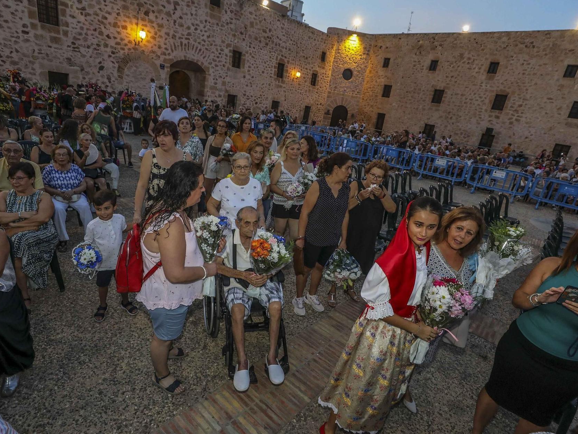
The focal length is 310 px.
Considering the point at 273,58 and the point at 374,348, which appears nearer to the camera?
the point at 374,348

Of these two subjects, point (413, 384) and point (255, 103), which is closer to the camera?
point (413, 384)

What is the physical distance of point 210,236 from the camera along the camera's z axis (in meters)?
2.92

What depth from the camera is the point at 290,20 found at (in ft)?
73.1

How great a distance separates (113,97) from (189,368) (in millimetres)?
15533

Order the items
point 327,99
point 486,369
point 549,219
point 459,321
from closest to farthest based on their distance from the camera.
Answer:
point 459,321 < point 486,369 < point 549,219 < point 327,99

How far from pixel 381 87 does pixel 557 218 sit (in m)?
24.0

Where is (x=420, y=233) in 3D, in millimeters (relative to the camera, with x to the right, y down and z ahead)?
(869, 112, 2084)

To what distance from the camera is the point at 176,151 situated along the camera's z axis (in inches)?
168

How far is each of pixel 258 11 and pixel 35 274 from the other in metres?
21.6

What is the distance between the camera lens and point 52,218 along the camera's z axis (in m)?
4.22

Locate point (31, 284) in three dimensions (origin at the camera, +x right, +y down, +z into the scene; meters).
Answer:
(-3.30, 0.86, 3.87)

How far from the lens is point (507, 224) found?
4.13 metres

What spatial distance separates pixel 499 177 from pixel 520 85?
1347 cm

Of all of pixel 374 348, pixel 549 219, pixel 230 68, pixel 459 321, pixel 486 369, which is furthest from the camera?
pixel 230 68

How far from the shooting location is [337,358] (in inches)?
135

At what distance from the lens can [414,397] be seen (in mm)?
3106

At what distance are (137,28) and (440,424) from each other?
18947 mm

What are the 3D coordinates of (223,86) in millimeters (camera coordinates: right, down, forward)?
(-4251, -8384, 20100)

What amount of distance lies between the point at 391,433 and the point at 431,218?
198cm

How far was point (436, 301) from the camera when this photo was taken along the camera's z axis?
2.01 meters

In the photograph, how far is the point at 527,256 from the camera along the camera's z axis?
10.9 feet
